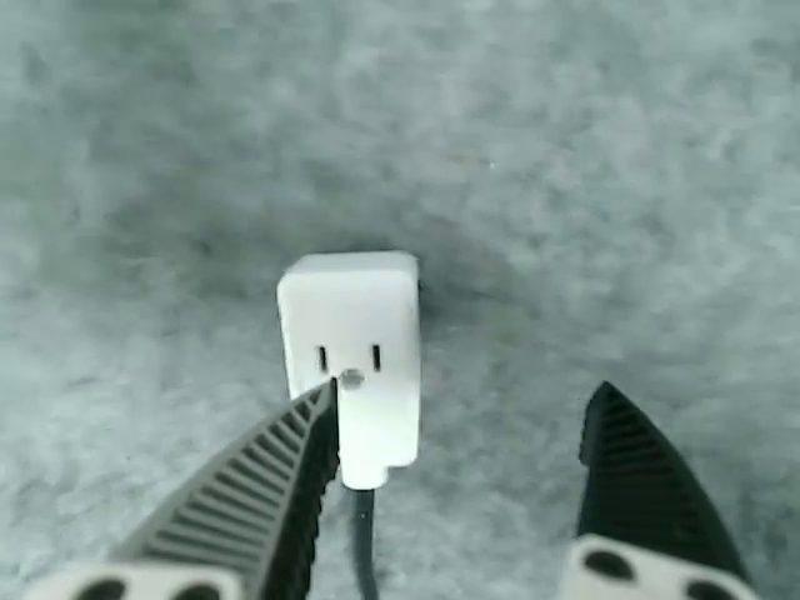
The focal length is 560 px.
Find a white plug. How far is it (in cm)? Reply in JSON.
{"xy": [348, 306], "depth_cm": 12.5}
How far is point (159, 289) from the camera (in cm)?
14.3
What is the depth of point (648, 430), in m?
0.10
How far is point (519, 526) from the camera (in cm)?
17.0
